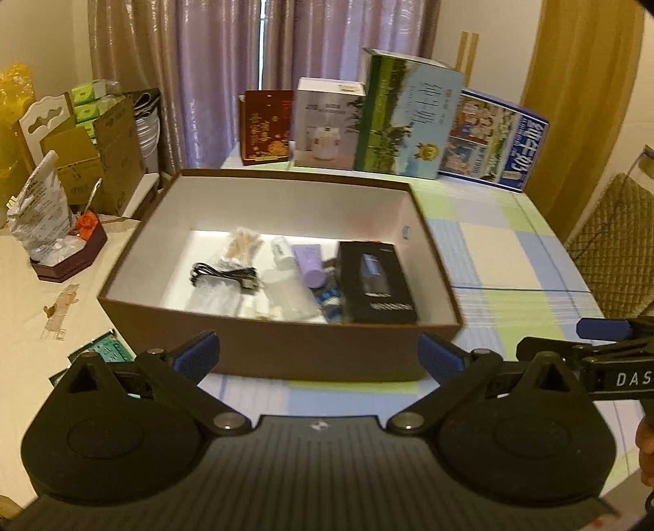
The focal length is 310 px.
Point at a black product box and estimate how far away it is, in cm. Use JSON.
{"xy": [376, 281], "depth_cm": 34.5}
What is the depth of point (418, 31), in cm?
111.0
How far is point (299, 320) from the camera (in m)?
0.37
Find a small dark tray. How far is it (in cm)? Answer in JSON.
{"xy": [70, 261], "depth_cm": 68.7}
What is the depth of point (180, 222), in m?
0.43
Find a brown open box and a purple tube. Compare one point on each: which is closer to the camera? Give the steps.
Brown open box: at (282, 351), depth: about 26.8 cm
Purple tube: at (311, 265), depth: about 38.6 cm
Depths: 26.8 < 38.6
Closer to the camera: brown open box
